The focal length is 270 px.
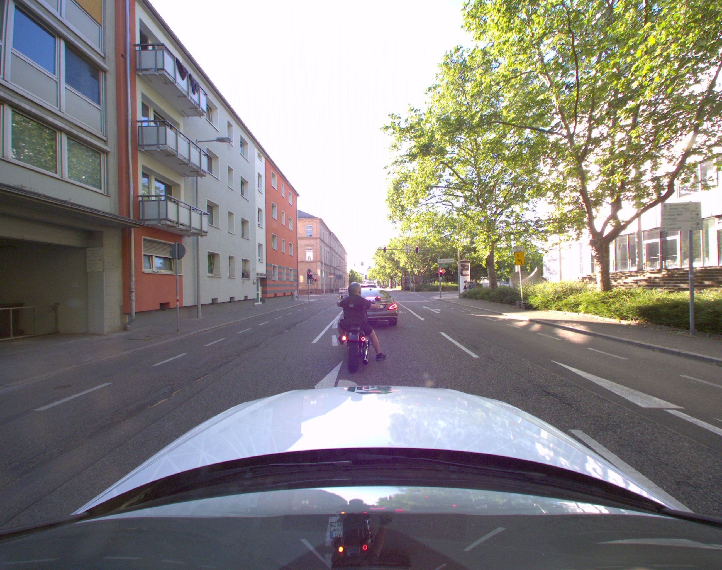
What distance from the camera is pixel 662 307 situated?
822 cm

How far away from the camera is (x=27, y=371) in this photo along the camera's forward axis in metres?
5.36

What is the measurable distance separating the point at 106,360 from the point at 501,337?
1009cm

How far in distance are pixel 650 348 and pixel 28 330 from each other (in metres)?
18.3

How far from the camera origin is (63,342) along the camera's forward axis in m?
7.75

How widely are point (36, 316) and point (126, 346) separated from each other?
4771 mm

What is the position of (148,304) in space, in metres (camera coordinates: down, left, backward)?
(0.78, 8.34, -10.34)

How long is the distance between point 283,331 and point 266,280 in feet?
46.5

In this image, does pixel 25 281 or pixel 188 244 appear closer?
pixel 25 281

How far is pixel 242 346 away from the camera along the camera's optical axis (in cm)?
736

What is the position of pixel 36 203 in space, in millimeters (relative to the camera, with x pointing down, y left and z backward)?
(-1867, 7817, -6404)

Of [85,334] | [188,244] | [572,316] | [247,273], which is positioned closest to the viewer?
[85,334]

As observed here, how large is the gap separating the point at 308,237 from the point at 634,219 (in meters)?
43.9

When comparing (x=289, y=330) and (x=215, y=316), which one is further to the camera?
(x=215, y=316)

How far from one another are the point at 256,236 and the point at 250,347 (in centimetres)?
1538

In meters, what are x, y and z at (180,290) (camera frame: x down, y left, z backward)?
(0.33, 8.33, -12.11)

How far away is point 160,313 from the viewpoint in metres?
11.2

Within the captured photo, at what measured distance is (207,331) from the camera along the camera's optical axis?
1017 cm

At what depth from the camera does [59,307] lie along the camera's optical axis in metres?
9.02

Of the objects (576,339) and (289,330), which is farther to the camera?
(289,330)

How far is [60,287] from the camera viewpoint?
29.8 ft

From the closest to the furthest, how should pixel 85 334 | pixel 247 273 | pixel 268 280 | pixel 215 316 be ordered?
pixel 85 334 < pixel 215 316 < pixel 247 273 < pixel 268 280

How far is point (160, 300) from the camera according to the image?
431 inches
